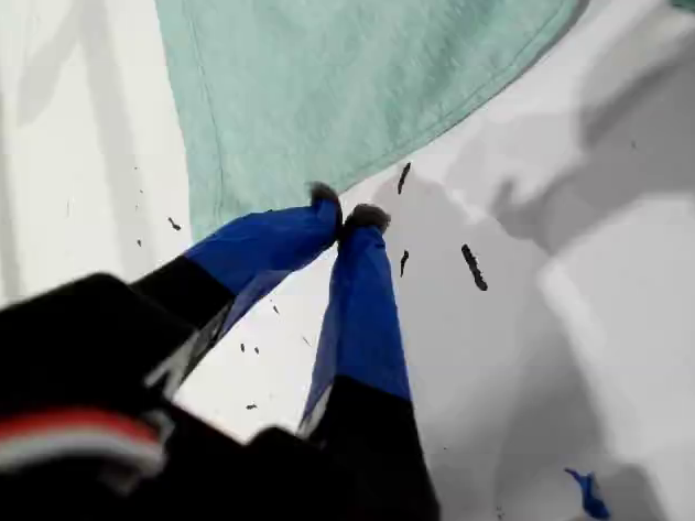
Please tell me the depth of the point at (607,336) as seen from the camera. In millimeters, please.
Approx. 157 mm
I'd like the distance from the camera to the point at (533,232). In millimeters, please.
Approx. 163 mm
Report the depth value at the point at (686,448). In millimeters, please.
Approx. 149 mm
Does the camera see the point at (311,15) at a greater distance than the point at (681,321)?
Yep
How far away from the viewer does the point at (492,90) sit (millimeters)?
Approx. 163 mm
